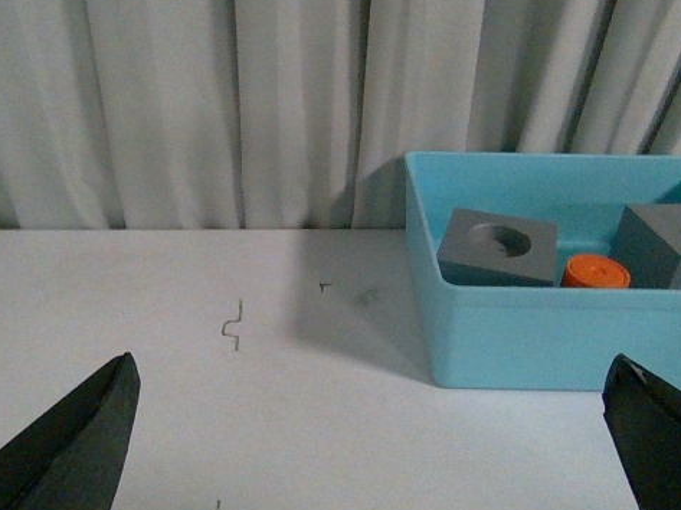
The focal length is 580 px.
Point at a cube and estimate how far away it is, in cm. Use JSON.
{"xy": [485, 249], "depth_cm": 46.9}
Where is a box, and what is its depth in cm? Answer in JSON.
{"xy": [533, 339], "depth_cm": 41.0}
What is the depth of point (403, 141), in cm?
57.9
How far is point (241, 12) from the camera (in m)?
0.513
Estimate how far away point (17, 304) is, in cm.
53.6
